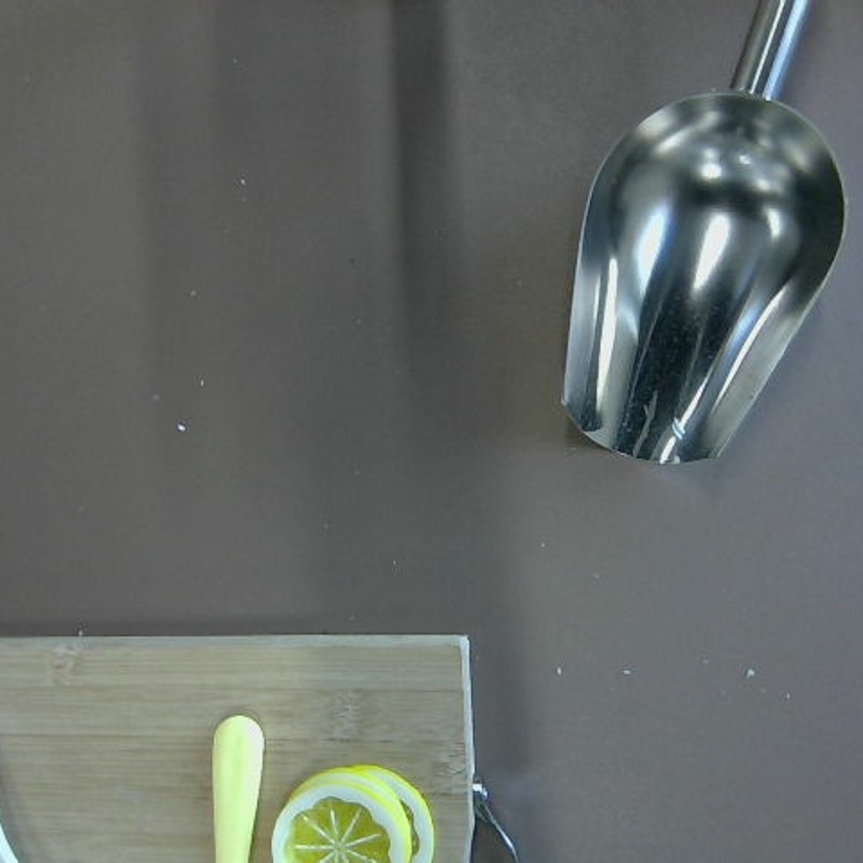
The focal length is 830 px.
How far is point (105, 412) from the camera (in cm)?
39.7
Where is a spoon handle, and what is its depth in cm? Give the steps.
Position in the image: (775, 27)
Endpoints: (747, 36), (791, 51)
Size in pixels = sqrt((791 - 747)**2 + (51 - 36)**2) = 46 px
True size ~ 1.8 cm
Depth = focal length * true size / size in pixels = 830 * 1.8 / 46 = 32.5 cm
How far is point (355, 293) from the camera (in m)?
0.381
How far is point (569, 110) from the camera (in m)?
0.369
